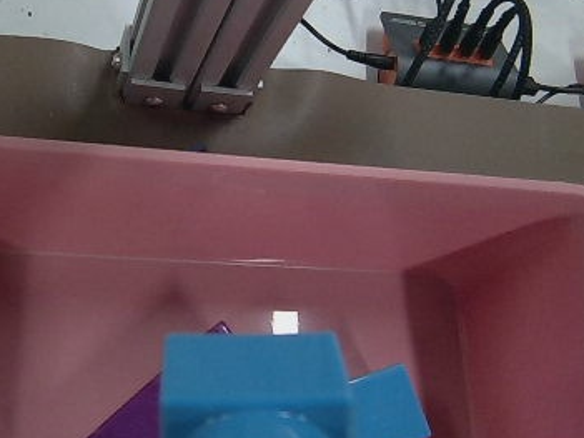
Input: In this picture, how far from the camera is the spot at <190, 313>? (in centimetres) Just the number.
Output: 34.9
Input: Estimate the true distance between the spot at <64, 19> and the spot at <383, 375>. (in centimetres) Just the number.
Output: 31.5
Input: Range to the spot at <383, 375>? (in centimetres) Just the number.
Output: 33.7
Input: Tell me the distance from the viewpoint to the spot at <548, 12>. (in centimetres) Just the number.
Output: 64.2
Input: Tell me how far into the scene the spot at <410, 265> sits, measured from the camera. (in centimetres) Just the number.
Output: 38.6
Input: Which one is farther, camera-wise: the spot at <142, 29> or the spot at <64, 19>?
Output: spot at <64, 19>
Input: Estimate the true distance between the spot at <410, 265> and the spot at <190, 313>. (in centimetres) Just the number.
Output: 11.0
